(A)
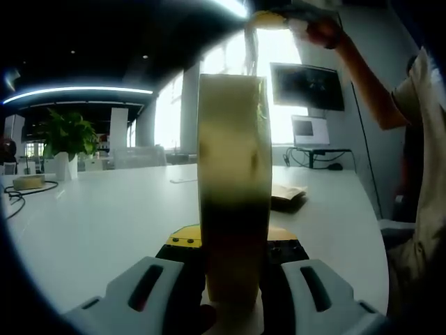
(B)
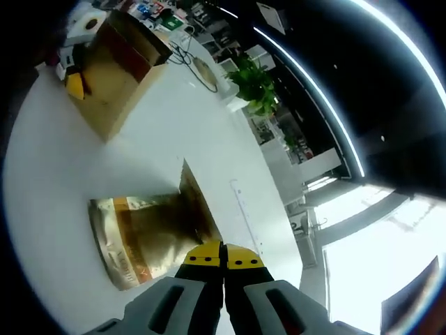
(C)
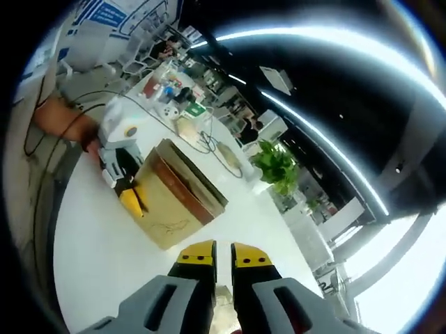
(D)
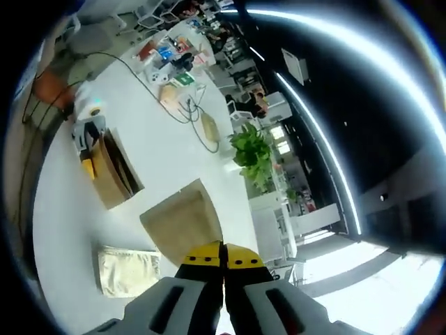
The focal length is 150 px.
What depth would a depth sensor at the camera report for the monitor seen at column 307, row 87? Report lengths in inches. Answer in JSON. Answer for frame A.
{"answer_in": 38.9}
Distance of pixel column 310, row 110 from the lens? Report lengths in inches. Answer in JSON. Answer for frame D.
{"answer_in": 136.4}
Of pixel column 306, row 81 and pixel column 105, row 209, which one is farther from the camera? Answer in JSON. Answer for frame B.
{"answer": "pixel column 306, row 81"}
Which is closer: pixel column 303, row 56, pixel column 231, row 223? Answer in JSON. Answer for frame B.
{"answer": "pixel column 231, row 223"}
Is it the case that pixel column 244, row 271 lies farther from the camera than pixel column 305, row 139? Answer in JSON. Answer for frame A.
{"answer": false}
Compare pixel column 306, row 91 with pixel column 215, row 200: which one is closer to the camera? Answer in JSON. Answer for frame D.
{"answer": "pixel column 215, row 200"}
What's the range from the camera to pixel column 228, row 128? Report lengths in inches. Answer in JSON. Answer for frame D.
{"answer_in": 53.8}
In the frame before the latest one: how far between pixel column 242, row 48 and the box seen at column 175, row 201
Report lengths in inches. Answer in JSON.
{"answer_in": 205.4}
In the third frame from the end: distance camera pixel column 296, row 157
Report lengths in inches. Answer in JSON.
{"answer_in": 209.4}
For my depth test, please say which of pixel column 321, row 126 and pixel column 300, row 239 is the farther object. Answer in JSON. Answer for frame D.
{"answer": "pixel column 300, row 239"}
